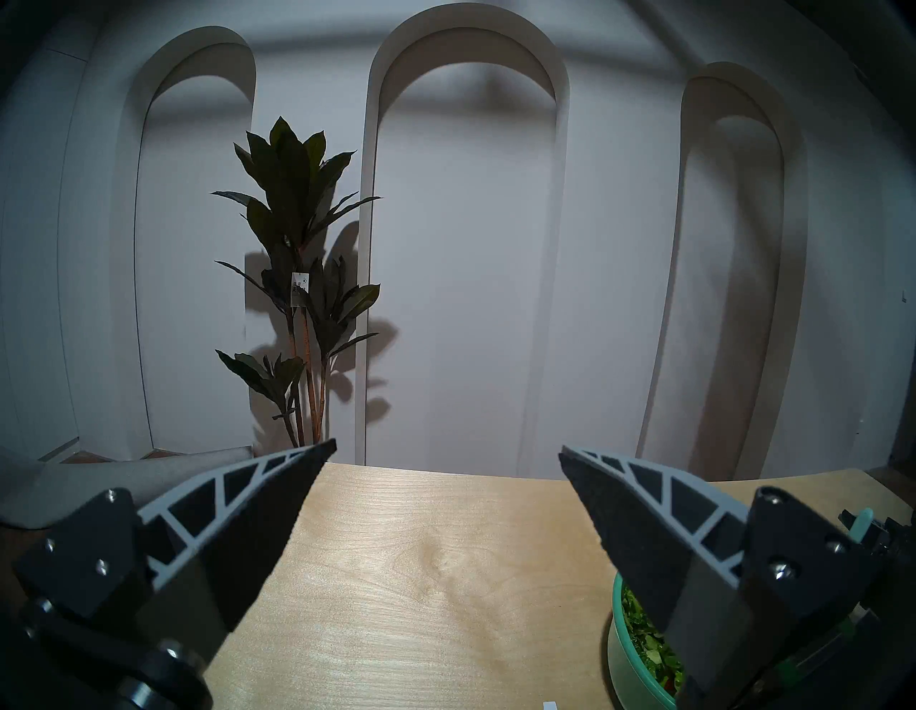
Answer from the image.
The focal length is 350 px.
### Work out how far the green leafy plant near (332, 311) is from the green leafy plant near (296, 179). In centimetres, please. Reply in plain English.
The direct distance between the green leafy plant near (332, 311) and the green leafy plant near (296, 179) works out to 49.3 centimeters.

